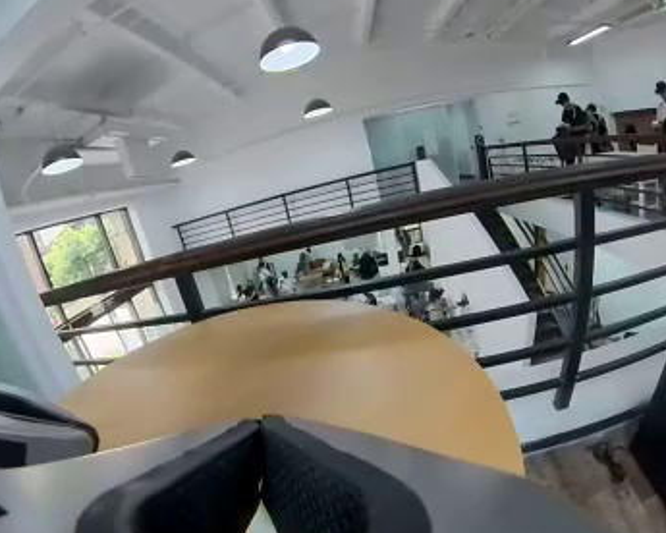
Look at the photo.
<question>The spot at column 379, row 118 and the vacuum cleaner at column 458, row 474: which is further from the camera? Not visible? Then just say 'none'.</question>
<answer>none</answer>
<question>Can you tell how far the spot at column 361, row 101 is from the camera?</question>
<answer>611 centimetres.</answer>
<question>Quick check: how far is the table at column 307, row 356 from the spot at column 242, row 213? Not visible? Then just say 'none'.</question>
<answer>648 centimetres.</answer>
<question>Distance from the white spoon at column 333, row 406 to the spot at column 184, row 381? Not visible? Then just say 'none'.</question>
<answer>none</answer>
